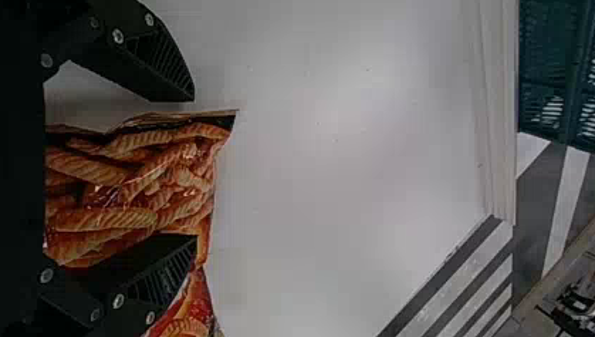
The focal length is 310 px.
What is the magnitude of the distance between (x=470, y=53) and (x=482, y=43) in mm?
15

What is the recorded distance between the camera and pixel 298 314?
1.202 ft

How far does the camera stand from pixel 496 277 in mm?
3605

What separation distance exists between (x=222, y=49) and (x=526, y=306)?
262.77 inches

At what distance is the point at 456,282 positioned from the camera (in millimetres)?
2921

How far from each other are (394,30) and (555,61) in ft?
0.69

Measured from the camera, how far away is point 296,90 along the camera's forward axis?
237 mm

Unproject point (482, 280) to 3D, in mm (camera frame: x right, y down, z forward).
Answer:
(2043, 1243, 3359)

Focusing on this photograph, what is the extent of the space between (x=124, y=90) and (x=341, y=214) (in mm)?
227

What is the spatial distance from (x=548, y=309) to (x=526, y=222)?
340.6 centimetres

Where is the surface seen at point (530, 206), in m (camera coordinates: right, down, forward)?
(2.427, 0.399, 3.146)

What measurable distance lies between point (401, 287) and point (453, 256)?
98.31 inches

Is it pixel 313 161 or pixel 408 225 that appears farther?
pixel 408 225

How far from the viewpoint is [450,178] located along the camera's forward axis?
0.42 metres

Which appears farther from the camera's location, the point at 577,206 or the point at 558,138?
the point at 577,206

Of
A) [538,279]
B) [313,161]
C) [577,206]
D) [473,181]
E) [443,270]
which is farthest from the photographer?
[538,279]

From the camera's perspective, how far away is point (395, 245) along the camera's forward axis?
16.32 inches

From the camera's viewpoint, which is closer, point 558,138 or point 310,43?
point 310,43

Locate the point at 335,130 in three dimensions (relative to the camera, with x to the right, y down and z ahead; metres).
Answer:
(0.034, -0.034, 0.274)

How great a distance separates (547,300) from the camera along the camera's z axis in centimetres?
544.2

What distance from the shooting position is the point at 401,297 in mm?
494

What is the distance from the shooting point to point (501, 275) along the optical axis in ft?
12.11

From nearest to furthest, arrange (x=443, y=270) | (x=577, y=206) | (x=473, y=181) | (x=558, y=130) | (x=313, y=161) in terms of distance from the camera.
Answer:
1. (x=313, y=161)
2. (x=558, y=130)
3. (x=473, y=181)
4. (x=443, y=270)
5. (x=577, y=206)
